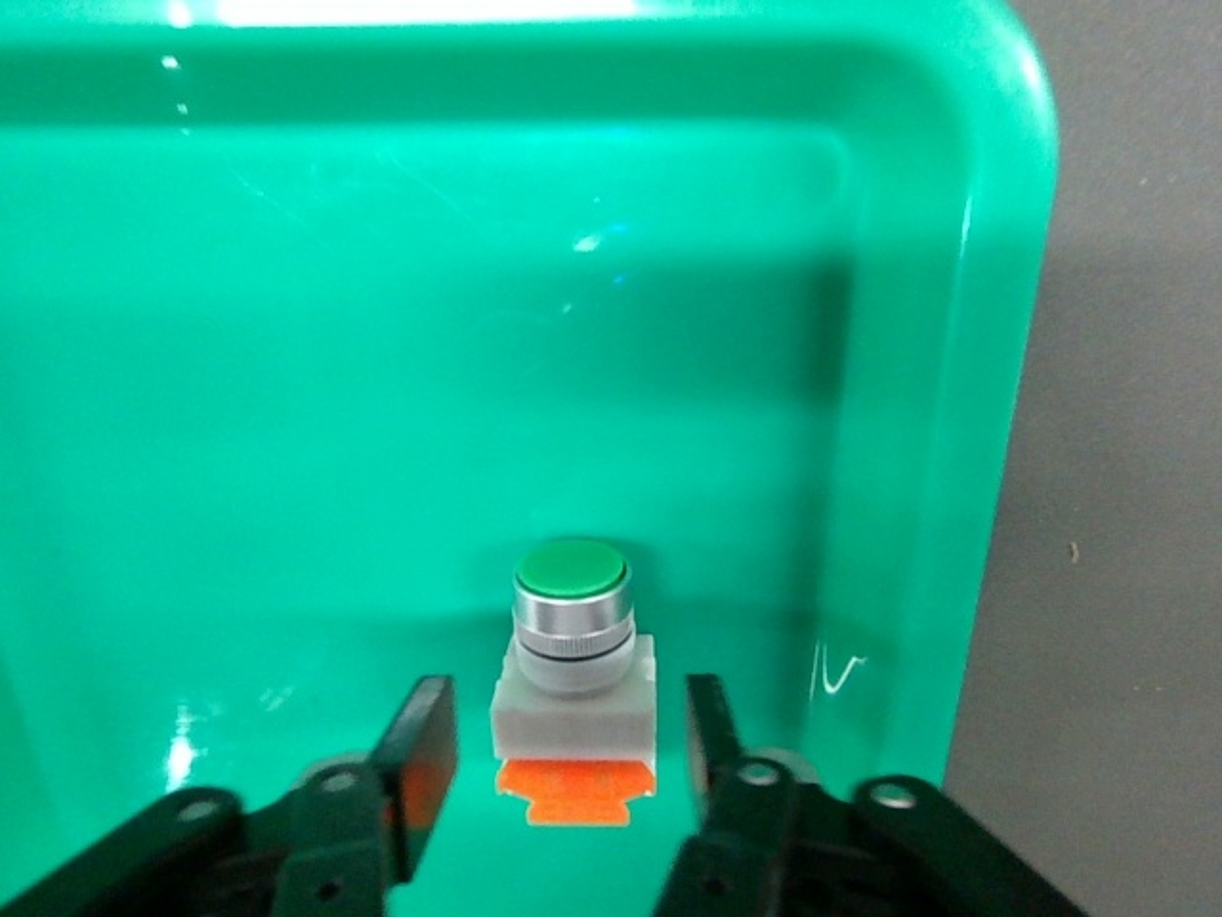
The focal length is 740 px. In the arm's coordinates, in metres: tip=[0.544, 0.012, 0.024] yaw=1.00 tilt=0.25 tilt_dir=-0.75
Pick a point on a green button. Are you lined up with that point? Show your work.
Green button: at (571, 679)
Going straight down, the gripper lands at: (570, 746)
Error right in the picture: about 0.001 m
Error up in the picture: about 0.017 m
Picture right, in the arm's axes = (cos(yaw), sin(yaw)) = (cos(1.00), sin(1.00)) = (0.540, 0.841)
Picture up, in the arm's axes = (-sin(yaw), cos(yaw)) = (-0.841, 0.540)
Move = error right * picture right + error up * picture up = 0.001 * (0.540, 0.841) + 0.017 * (-0.841, 0.540) = (-0.014, 0.010) m
Target = tip + move = (0.544, 0.012) + (-0.014, 0.010) = (0.530, 0.022) m
Distance to move = sqrt((-0.014)^2 + 0.010^2) = 0.017 m
Lined up (within 0.02 m)? 0.017 < 0.02, so yes
